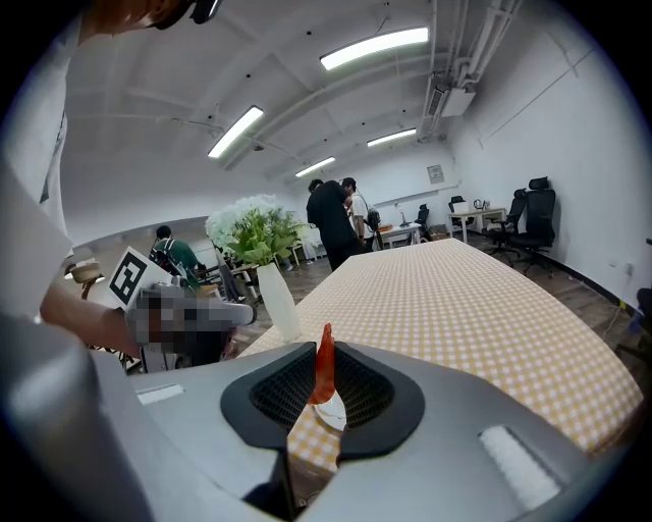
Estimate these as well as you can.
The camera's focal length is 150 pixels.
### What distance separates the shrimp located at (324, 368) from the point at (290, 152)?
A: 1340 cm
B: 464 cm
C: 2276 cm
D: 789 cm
B

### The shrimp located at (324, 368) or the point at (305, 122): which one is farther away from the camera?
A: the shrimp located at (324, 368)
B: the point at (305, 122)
B

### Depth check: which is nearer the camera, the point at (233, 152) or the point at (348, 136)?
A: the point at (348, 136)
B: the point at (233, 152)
B

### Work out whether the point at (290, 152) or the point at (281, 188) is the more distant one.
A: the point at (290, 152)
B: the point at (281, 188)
B

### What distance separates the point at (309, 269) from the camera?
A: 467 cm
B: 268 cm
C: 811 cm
A

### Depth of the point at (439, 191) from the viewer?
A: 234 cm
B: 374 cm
B

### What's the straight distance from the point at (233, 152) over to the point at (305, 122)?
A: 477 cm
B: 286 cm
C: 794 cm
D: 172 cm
D

